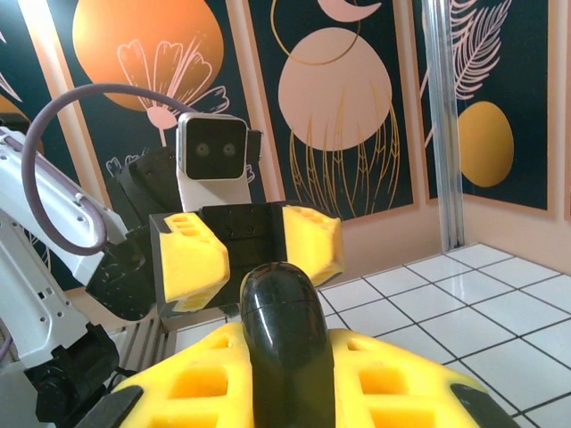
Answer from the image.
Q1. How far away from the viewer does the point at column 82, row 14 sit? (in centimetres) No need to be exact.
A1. Somewhere near 62 centimetres.

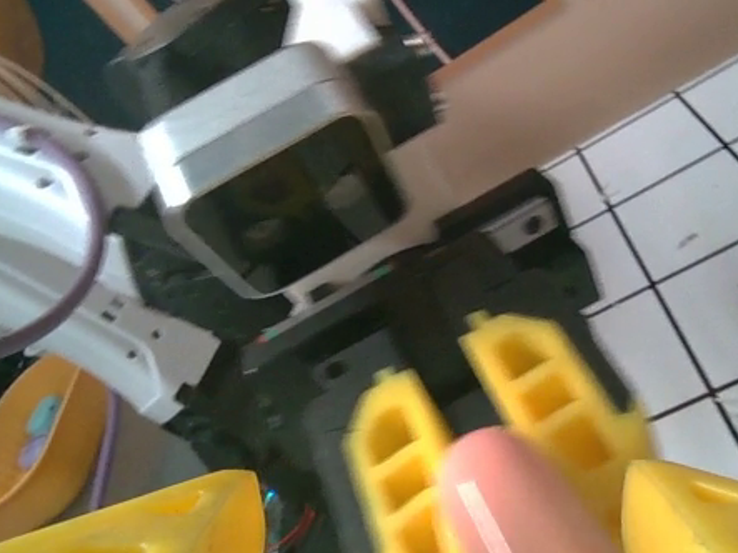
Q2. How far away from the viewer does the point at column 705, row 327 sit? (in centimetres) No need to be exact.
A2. Somewhere near 40 centimetres.

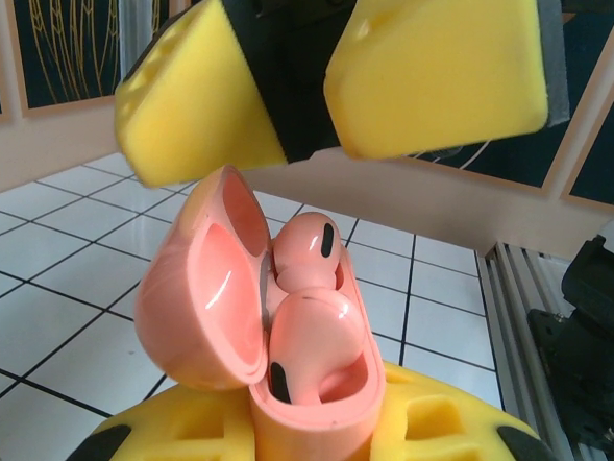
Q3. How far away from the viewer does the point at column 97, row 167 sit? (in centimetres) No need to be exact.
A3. Somewhere near 73 centimetres.

